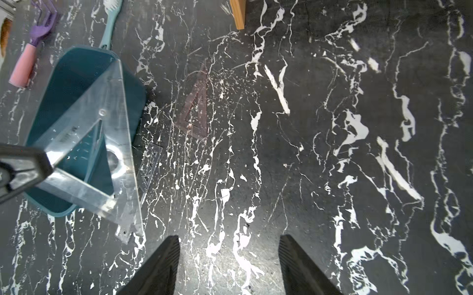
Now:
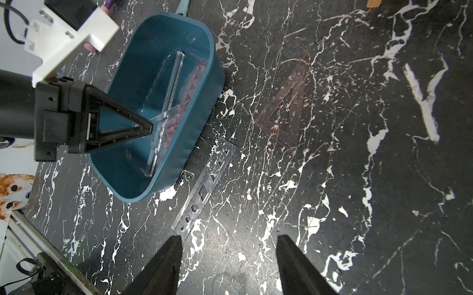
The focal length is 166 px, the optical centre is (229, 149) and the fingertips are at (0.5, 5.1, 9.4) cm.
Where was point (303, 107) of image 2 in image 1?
[207, 106]
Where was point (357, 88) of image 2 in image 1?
[239, 86]
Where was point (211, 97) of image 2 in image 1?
[135, 110]
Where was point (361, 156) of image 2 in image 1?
[248, 134]
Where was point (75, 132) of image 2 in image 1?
out of view
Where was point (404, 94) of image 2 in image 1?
[267, 85]
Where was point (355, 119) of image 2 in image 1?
[241, 108]
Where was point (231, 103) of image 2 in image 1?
[154, 112]
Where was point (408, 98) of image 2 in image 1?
[269, 88]
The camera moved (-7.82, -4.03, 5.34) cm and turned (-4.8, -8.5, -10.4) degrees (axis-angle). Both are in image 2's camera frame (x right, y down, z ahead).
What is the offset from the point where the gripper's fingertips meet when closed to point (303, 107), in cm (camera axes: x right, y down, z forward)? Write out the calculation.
Same point in image 1: (207, 106)
Lens distortion: small
Without the rotation = (207, 106) rotated by (4.8, 8.5, 10.4) degrees = (241, 90)
Shift in x = 241 - 303 = -62 px
Pixels from centre = 241 - 229 = 12 px
Depth = (focal length · move right - pixels from centre · move ahead) / shift = (166 · (-7.82) - 12 · 5.34) / (-62) = (-1298.12 - 64.08) / (-62) = -1362.2 / (-62) = 22.0 cm
Right of the camera ≈ 9.8 cm
Down from the camera ≈ -5.2 cm
From the fingertips = (right, down, depth) - fingertips = (9.8, -5.2, 22.0) - (0.5, 5.1, 9.4) = (9.3, -10.3, 12.6) cm
Between the fingers? no
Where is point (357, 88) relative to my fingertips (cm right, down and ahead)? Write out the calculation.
Same point in image 1: (239, 86)
Lens distortion: small
Without the rotation = (239, 86) rotated by (4.8, 8.5, 10.4) degrees = (278, 73)
Shift in x = 278 - 357 = -79 px
Pixels from centre = 278 - 229 = 49 px
Depth = (focal length · move right - pixels from centre · move ahead) / shift = (166 · (-7.82) - 49 · 5.34) / (-79) = (-1298.12 - 261.66) / (-79) = -1559.78 / (-79) = 19.7 cm
Right of the camera ≈ 15.3 cm
Down from the camera ≈ -6.8 cm
From the fingertips = (right, down, depth) - fingertips = (15.3, -6.8, 19.7) - (0.5, 5.1, 9.4) = (14.8, -11.9, 10.3) cm
Between the fingers? no
